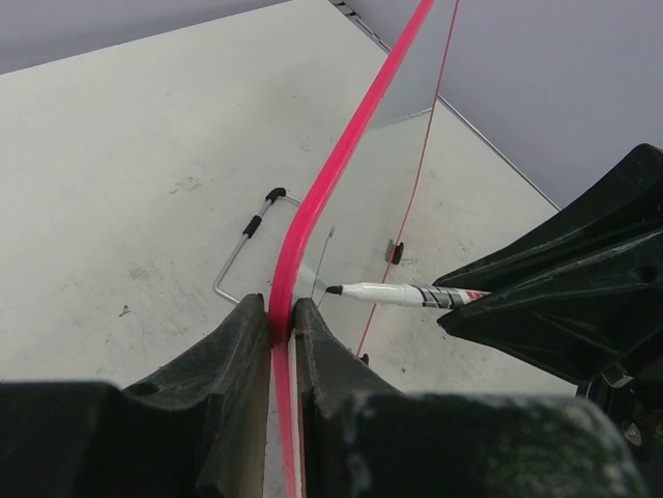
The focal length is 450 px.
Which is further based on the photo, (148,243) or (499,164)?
(499,164)

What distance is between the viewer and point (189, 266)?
0.42 metres

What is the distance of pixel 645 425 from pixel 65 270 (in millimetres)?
694

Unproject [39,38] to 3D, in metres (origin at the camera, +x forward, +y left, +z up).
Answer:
(0.446, 0.307, 0.221)

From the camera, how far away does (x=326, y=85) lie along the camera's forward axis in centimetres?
67.9

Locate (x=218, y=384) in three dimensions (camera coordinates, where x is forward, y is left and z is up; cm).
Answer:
(7.4, 1.9, -2.3)

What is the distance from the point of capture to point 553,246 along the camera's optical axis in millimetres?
217

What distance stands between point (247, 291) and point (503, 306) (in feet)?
0.94

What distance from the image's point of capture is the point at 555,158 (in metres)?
0.83

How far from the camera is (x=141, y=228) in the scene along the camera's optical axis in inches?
16.42

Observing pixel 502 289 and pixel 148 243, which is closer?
pixel 502 289

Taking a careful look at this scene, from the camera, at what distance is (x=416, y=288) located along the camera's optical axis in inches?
7.83

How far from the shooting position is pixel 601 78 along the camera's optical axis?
72.9 centimetres

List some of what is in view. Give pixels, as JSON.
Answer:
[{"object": "bent wire stand", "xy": [252, 226]}]

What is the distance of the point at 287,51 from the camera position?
0.68 m

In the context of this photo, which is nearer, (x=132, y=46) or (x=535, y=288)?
(x=535, y=288)

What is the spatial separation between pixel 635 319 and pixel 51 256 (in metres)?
0.41

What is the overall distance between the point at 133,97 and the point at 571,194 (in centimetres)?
74.8
